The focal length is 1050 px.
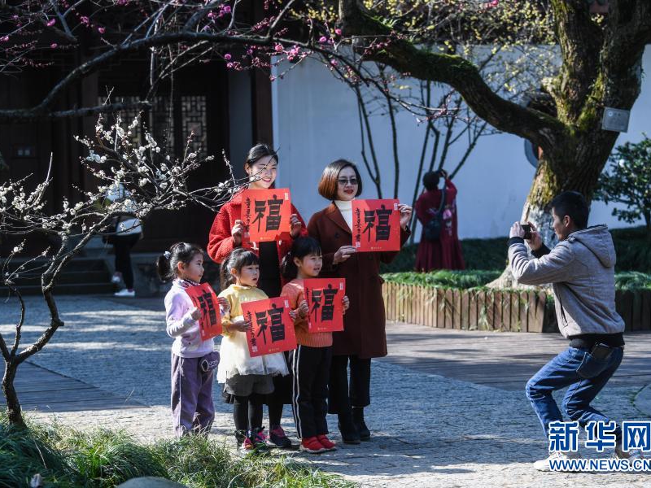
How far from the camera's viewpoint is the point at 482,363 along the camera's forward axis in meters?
9.47

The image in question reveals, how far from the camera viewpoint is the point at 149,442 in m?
6.16

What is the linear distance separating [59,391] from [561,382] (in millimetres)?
4214

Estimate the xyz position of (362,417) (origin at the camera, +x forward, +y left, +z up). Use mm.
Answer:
(6567, -230, -1081)

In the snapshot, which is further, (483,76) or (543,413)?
(483,76)

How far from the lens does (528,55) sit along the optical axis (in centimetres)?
1730

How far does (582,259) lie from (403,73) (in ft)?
19.3

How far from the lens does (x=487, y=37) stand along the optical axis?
16539 mm

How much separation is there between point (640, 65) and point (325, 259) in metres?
6.37

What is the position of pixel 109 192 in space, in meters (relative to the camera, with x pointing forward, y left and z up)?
(5.35, 1.10, 0.26)

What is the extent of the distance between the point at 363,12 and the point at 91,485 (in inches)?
269

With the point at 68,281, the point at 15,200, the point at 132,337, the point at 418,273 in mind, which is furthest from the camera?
the point at 68,281

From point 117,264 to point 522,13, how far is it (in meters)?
7.29

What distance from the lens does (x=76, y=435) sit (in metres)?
5.77

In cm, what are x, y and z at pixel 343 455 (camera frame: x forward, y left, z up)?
(608, -11, -122)

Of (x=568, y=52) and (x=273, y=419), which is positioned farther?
(x=568, y=52)

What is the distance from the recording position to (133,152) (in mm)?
5583

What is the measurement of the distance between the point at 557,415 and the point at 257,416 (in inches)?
67.3

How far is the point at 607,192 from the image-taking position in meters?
17.1

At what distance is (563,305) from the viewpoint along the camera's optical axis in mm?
5691

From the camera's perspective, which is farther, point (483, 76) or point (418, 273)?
point (483, 76)

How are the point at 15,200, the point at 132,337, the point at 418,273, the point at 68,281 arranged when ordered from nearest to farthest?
the point at 15,200 < the point at 132,337 < the point at 418,273 < the point at 68,281

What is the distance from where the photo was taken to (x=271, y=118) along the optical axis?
56.7 feet
